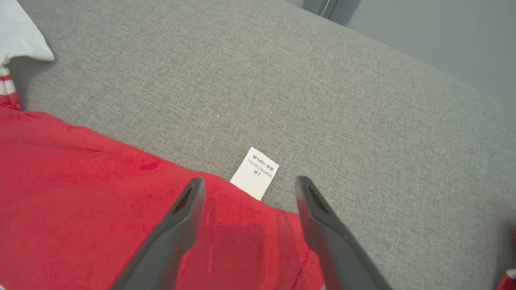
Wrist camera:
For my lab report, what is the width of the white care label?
2.6 cm.
